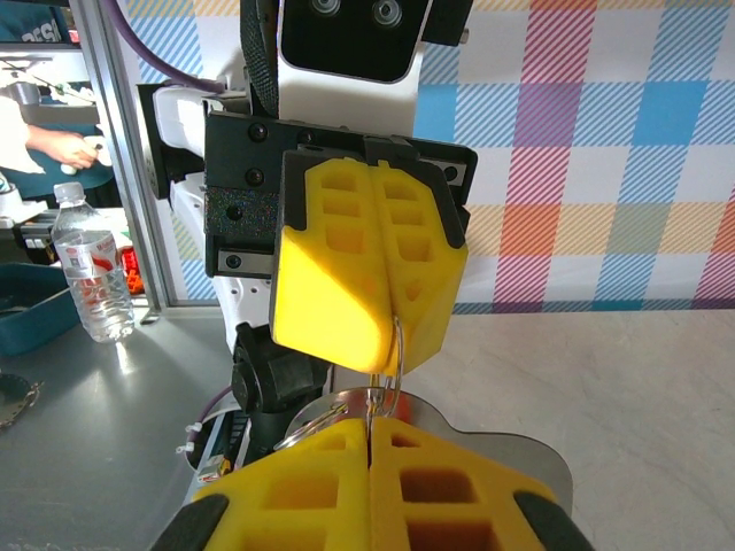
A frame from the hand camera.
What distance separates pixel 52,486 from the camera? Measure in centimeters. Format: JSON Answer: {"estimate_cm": 43.9}
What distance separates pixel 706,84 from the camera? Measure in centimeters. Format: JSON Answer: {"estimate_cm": 62.0}
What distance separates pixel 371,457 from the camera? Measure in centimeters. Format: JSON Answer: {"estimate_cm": 7.5}
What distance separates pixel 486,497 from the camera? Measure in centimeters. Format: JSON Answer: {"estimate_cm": 6.2}
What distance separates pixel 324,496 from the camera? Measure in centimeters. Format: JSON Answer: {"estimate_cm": 7.2}
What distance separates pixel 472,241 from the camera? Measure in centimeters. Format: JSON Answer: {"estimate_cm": 72.4}
